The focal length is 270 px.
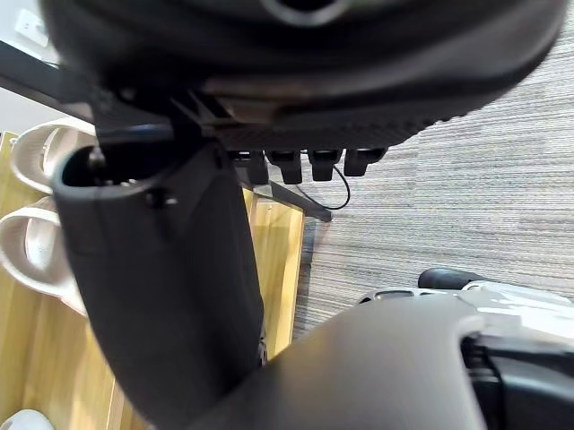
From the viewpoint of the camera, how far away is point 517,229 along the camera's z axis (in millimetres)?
470

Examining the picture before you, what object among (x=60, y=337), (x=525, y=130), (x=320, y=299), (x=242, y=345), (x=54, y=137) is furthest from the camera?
(x=320, y=299)

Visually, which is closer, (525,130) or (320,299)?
(525,130)

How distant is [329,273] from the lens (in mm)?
634

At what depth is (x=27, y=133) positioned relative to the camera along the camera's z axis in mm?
257

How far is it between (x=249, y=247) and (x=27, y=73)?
23.7cm

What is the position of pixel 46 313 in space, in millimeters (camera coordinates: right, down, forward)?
(-322, 123, 346)

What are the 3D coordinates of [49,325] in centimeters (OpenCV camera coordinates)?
(-30.9, 13.6, 33.7)

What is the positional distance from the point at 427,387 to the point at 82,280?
0.236 ft

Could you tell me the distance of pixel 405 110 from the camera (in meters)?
0.05

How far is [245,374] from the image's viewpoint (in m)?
0.06

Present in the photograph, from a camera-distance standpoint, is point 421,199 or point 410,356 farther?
point 421,199

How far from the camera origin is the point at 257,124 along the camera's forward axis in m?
0.06

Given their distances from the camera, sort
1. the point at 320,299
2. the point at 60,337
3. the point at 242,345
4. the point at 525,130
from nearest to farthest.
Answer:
the point at 242,345 < the point at 60,337 < the point at 525,130 < the point at 320,299

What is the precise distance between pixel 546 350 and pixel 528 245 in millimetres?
525

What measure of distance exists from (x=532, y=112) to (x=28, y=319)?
0.88 metres

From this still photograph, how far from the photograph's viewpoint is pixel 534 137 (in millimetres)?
480

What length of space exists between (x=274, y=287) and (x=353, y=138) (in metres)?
0.53

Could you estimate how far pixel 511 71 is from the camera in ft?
0.15

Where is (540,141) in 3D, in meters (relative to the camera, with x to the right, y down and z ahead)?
(0.440, -0.136, 0.475)

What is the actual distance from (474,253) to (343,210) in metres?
0.27

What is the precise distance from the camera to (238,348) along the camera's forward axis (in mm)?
61

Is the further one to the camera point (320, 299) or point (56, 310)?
point (320, 299)
